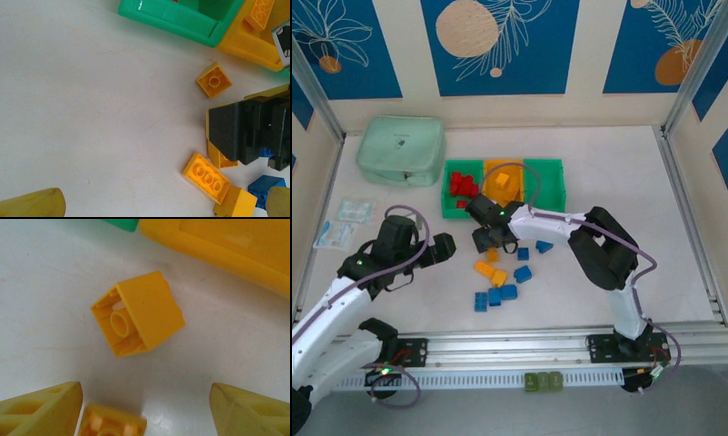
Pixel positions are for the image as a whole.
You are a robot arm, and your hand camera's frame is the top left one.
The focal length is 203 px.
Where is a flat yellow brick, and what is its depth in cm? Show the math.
Pixel: (206, 175)
Edges: (199, 187), (216, 168)
Span in pixels = sqrt((216 - 199)^2 + (187 - 168)^2) = 25 px
Actual span: about 3.2 cm
Depth = focal length * actual span / span in pixels = 203 * 3.2 / 25 = 26.0 cm
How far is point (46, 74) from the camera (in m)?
0.186
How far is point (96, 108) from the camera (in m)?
0.203
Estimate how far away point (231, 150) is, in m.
0.192
